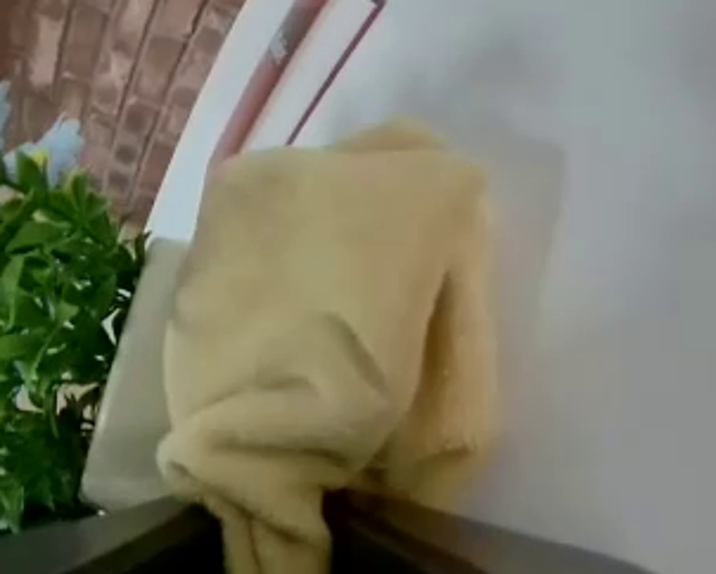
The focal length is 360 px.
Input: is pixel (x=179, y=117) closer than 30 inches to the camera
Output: Yes
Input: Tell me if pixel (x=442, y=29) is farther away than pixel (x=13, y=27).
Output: No
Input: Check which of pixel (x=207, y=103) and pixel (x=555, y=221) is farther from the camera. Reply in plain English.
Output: For pixel (x=207, y=103) versus pixel (x=555, y=221), the deeper object is pixel (x=207, y=103).
